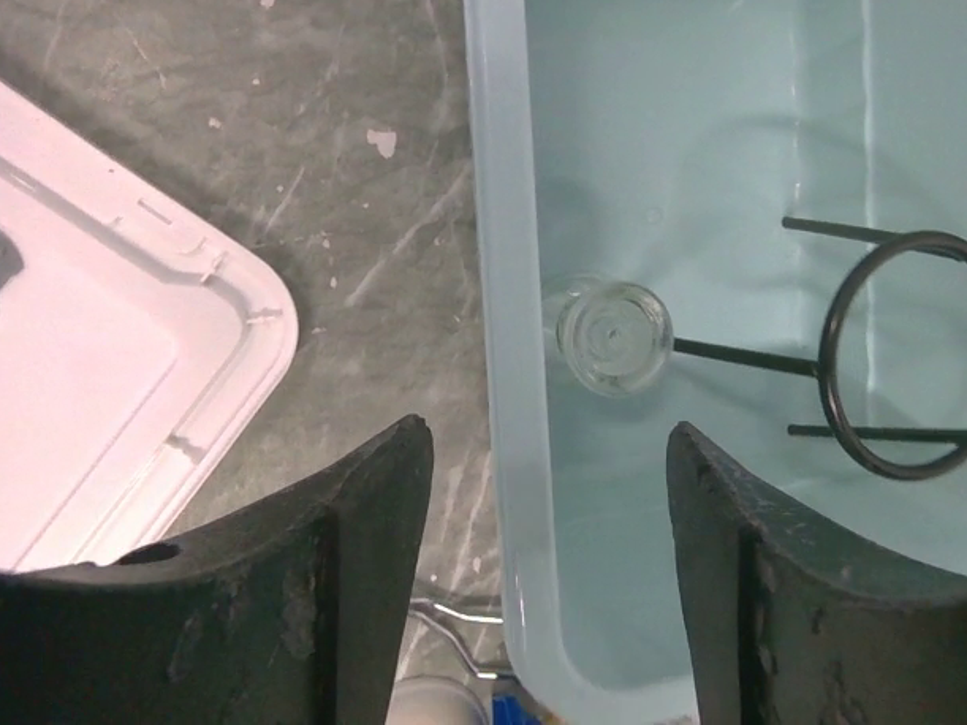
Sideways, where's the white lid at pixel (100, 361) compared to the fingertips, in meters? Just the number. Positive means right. -0.173
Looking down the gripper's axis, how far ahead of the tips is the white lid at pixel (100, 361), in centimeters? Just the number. 7.4
